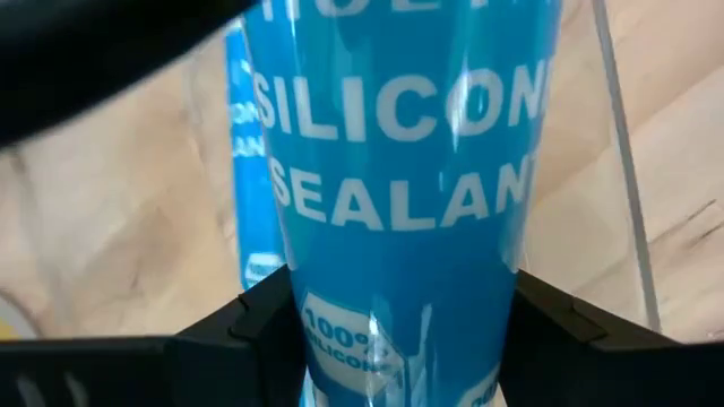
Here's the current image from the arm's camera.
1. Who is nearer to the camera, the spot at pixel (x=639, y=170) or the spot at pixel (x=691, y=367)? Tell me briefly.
Should be the spot at pixel (x=691, y=367).
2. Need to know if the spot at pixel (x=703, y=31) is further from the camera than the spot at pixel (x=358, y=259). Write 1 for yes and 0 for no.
1
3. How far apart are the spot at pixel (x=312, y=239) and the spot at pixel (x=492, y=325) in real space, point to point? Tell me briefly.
4 centimetres
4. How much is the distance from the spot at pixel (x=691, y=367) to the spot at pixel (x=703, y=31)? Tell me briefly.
Roughly 17 centimetres in a straight line.
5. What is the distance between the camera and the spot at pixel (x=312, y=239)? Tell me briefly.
Around 6 centimetres.
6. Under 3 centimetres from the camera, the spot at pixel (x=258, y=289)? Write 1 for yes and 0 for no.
0
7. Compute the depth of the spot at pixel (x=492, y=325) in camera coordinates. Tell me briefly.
Estimated at 7 centimetres.
